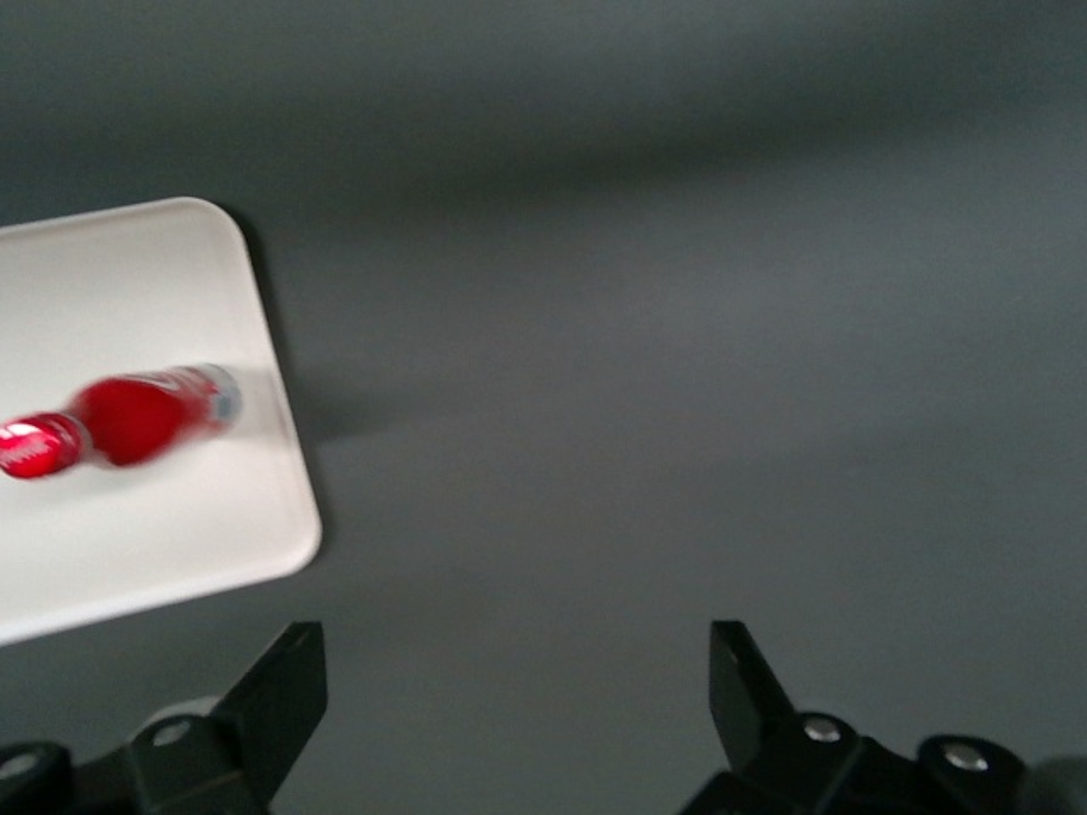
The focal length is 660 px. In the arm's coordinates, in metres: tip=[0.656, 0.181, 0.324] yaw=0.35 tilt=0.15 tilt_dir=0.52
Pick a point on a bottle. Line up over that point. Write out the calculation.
Bottle: pixel (126, 416)
Where the gripper would land: (473, 436)
Error right in the picture ≈ -0.172 m
Error up in the picture ≈ 0.035 m
Picture right, in the arm's axes = (cos(yaw), sin(yaw)) = (cos(0.35), sin(0.35)) = (0.939, 0.343)
Picture up, in the arm's axes = (-sin(yaw), cos(yaw)) = (-0.343, 0.939)
Move = error right · picture right + error up · picture up = -0.172 · (0.939, 0.343) + 0.035 · (-0.343, 0.939) = (-0.174, -0.026) m
Target = tip + move = (0.656, 0.181) + (-0.174, -0.026) = (0.482, 0.155) m
Length of the move = √((-0.174)² + (-0.026)²) = 0.176 m
Already lined up (within 0.02 m)? 0.176 ≥ 0.02, so no
